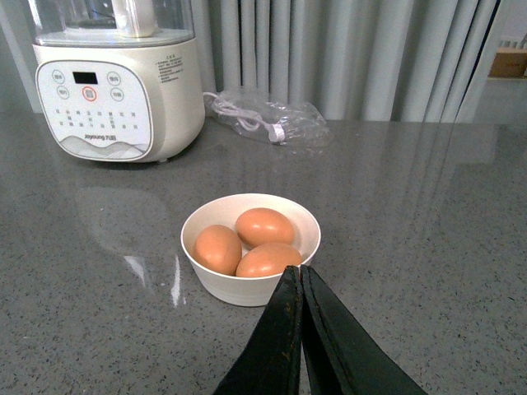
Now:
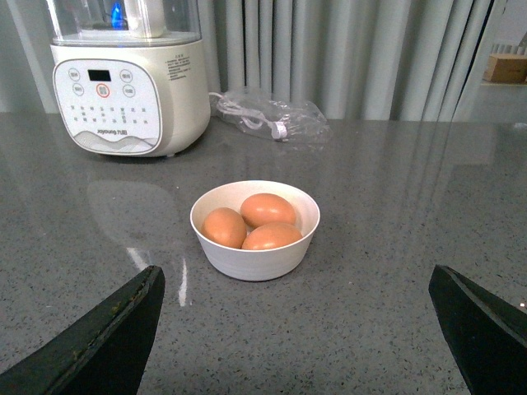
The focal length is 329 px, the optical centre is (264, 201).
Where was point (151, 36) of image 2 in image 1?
[140, 35]
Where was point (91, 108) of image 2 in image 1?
[77, 112]
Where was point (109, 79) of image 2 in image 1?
[95, 82]
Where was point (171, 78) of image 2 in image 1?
[162, 80]
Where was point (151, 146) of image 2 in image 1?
[142, 152]
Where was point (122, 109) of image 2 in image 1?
[110, 113]
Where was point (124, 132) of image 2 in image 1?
[113, 137]
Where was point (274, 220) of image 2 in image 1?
[271, 238]
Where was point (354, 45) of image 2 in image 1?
[355, 43]
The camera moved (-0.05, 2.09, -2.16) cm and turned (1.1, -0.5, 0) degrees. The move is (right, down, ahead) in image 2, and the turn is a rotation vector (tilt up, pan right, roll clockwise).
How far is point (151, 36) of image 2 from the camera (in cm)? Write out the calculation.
In image 1: (140, 35)
Lens distortion: small
Corrected for the turn = (140, 35) rotated by (-1.1, 0.5, 0) degrees = (144, 43)
Shift in x = 144 − 151 = -7 px, too small to triangulate
Estimated depth ≈ 43.1 cm
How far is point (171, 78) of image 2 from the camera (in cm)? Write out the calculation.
In image 1: (162, 80)
Lens distortion: small
Corrected for the turn = (162, 80) rotated by (-1.1, 0.5, 0) degrees = (166, 87)
Shift in y = 87 − 78 = 9 px, too small to triangulate
Estimated depth ≈ 44.4 cm
